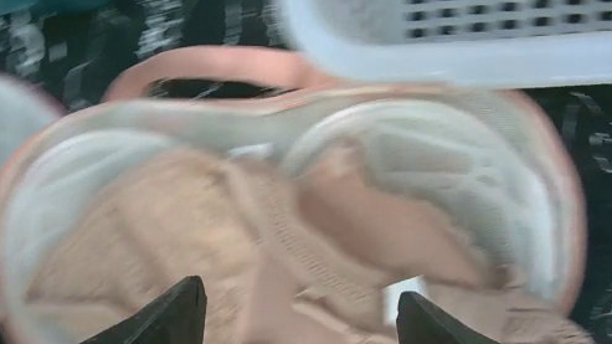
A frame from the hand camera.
Question: Camera stays still; the white basket at (477, 11) moves. Right or left to be horizontally centred?
A. left
B. right
Answer: A. left

Question: Looking at the picture, are the fingertips to the right or to the left of the bag at (479, 154)?
A. left
B. right
Answer: A. left

Question: Would going 3.4 in forward take the gripper's fingertips beyond the white basket at (477, 11)?
A. Yes
B. No
Answer: B. No

Question: To reach the white basket at (477, 11), which vertical direction in the picture must the bag at (479, 154) travel?
A. up
B. down
Answer: A. up

